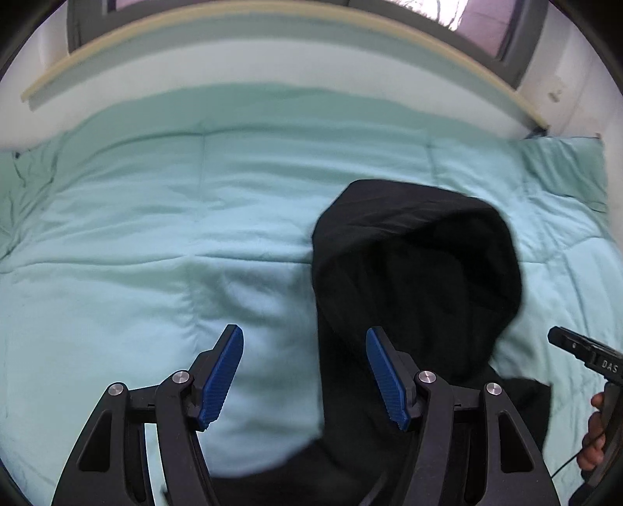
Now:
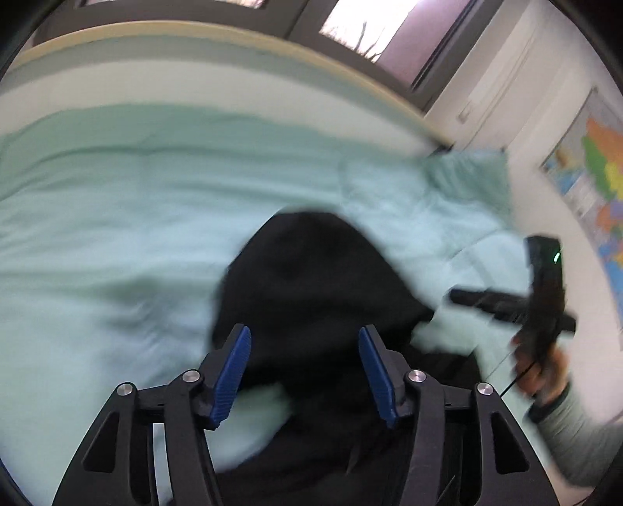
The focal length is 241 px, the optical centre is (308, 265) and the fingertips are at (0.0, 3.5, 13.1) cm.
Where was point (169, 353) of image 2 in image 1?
[203, 344]
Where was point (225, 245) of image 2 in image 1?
[285, 228]
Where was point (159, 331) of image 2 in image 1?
[197, 322]
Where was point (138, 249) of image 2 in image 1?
[188, 234]
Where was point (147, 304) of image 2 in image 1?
[191, 291]
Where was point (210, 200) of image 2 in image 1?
[275, 181]
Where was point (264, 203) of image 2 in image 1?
[337, 184]
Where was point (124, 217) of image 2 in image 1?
[177, 202]
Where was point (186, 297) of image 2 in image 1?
[234, 284]
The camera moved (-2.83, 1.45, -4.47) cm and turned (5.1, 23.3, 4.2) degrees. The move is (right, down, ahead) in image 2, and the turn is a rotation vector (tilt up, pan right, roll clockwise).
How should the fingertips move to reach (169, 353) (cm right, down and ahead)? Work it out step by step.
In image 1: (203, 344)
Lens distortion: too large to triangulate
Depth: about 17.7 cm
Right of the camera: about -12.2 cm
Down from the camera: about 7.7 cm
Offset = (right, down, depth) - fingertips = (-12.2, 7.7, 17.7) - (0.0, 3.5, 13.1) = (-12.2, 4.2, 4.6) cm
Between the fingers? no
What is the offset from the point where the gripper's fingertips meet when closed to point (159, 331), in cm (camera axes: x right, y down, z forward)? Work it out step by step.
In image 1: (197, 322)
Lens distortion: too large to triangulate
Depth: about 18.2 cm
Right of the camera: about -13.5 cm
Down from the camera: about 6.0 cm
Offset = (right, down, depth) - fingertips = (-13.5, 6.0, 18.2) - (0.0, 3.5, 13.1) = (-13.5, 2.5, 5.1) cm
Between the fingers? no
